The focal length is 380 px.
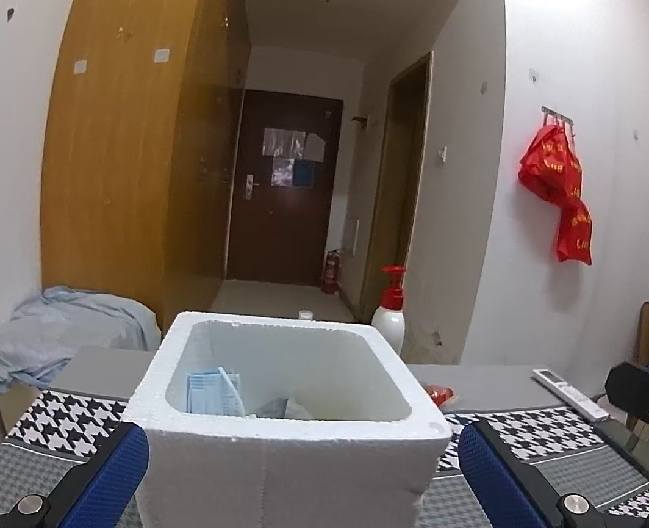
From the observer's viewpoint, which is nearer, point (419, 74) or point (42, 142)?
point (42, 142)

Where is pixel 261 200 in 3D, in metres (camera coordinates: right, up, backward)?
(-0.641, 0.668, -3.846)

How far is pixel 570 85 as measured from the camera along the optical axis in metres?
1.345

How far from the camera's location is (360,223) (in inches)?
131.48

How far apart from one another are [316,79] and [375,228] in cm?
191.6

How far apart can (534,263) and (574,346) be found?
0.590 metres

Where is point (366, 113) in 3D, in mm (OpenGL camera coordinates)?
(422, 1478, -3454)

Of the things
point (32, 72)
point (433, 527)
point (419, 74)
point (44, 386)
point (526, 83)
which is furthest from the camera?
point (419, 74)

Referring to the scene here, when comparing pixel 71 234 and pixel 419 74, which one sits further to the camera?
pixel 419 74

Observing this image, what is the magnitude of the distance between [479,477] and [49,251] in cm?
167.9

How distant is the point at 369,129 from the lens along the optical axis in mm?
3309

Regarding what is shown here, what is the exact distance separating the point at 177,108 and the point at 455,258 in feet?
4.431

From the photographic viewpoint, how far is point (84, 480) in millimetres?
67

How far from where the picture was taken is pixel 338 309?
134.06 inches

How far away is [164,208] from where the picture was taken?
1324 millimetres

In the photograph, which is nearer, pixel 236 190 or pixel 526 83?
pixel 526 83

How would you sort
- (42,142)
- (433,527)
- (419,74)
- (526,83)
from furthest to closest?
1. (419,74)
2. (526,83)
3. (42,142)
4. (433,527)

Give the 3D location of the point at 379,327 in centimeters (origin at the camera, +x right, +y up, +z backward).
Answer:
(6.7, -7.6, -44.7)

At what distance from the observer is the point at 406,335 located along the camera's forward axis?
2.140 metres

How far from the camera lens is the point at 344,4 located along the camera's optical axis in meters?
2.418

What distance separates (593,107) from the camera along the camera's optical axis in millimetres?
1385

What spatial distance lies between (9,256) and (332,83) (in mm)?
3500

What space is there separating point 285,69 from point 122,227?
302.3 centimetres
